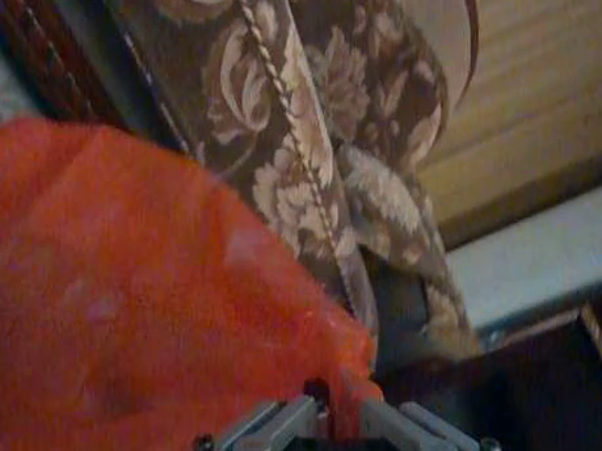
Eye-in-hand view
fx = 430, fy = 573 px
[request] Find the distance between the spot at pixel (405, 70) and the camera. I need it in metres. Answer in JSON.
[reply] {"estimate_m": 1.46}
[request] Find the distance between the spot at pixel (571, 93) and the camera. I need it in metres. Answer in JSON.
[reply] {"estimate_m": 2.72}
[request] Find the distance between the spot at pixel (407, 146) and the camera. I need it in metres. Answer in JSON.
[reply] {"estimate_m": 1.60}
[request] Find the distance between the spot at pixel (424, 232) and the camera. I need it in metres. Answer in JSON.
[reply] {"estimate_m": 1.39}
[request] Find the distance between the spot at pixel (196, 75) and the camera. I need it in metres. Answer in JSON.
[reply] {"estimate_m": 0.63}
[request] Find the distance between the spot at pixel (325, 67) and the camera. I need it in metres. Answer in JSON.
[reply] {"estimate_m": 1.30}
